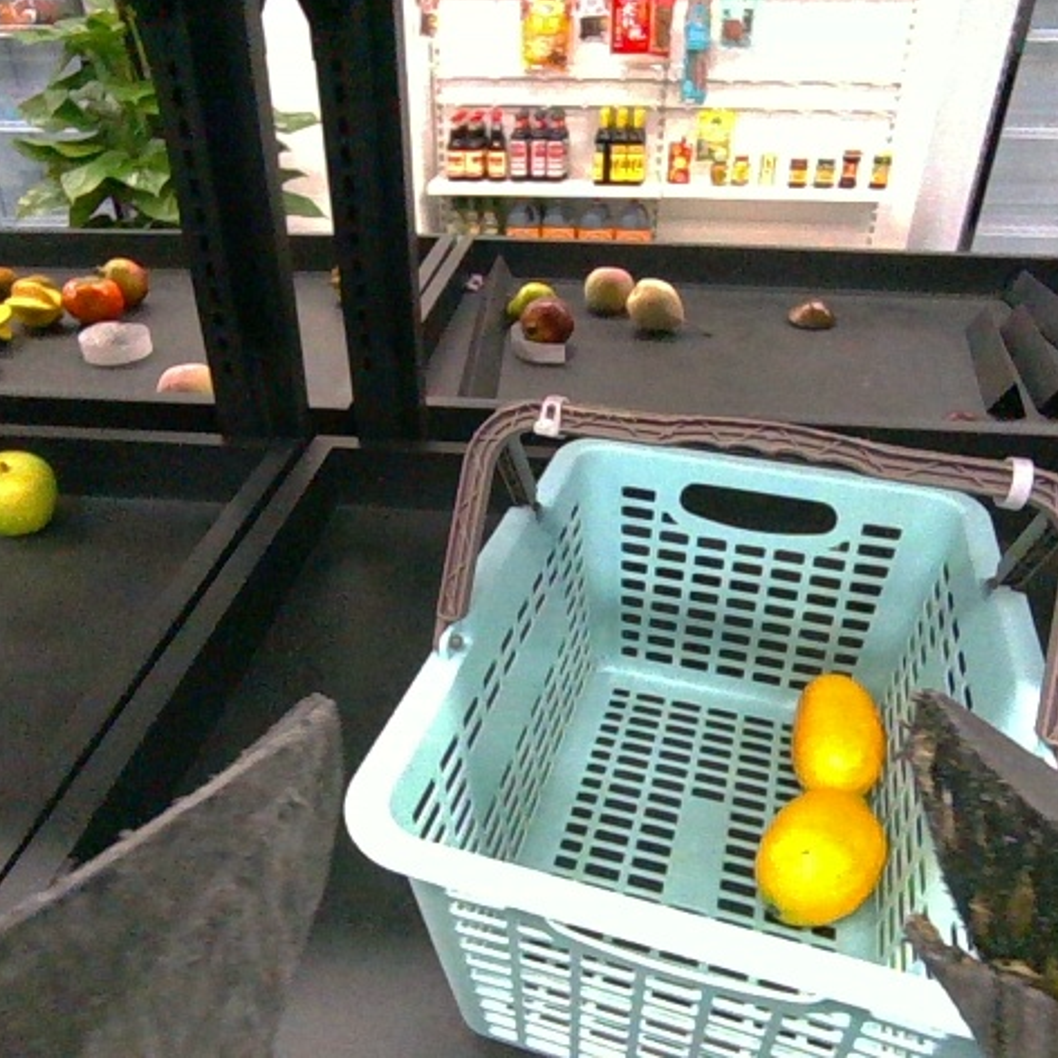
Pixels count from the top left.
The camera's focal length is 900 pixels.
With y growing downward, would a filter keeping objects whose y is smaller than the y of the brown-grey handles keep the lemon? no
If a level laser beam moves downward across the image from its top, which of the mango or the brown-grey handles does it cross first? the brown-grey handles
